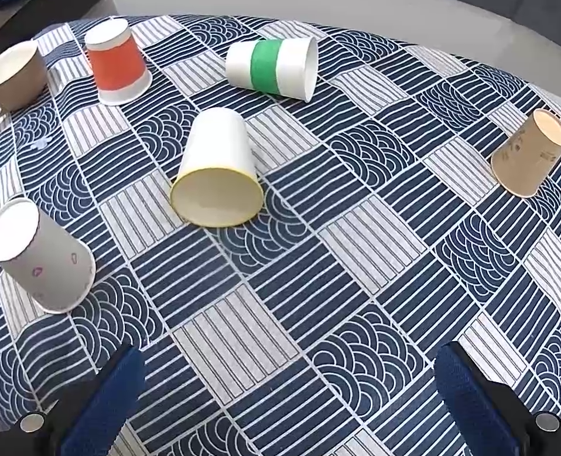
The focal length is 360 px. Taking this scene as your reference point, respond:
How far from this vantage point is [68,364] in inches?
10.08

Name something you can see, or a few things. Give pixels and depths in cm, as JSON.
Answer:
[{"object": "yellow-rimmed white cup", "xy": [219, 176], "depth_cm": 27.0}, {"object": "brown mug", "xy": [14, 79], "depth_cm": 35.4}, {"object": "orange cup", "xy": [117, 62], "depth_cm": 35.4}, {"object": "green-banded cup", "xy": [272, 67], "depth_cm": 35.2}, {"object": "tan paper cup", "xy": [530, 152], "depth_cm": 30.0}]

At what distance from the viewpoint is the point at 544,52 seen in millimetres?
566

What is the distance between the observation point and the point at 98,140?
36.7 cm

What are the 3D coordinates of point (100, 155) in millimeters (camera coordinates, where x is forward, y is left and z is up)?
(360, 200, 82)

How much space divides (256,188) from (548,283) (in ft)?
1.018

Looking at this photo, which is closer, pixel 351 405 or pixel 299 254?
pixel 351 405

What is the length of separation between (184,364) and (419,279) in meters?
0.212

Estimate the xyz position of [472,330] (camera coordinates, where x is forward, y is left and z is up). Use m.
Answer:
(0.277, -0.171, -0.089)

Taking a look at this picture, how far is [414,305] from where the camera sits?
11.36 inches

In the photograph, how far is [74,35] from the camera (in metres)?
0.496

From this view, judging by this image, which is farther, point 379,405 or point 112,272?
point 112,272

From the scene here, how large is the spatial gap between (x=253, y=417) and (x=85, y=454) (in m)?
0.201

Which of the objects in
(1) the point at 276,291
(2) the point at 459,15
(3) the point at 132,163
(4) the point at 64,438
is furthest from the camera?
(2) the point at 459,15

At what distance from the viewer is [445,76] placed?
43.3 cm

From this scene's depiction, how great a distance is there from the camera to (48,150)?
1.207ft

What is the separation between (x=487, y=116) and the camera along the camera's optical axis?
0.406 m

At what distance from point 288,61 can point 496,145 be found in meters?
0.270
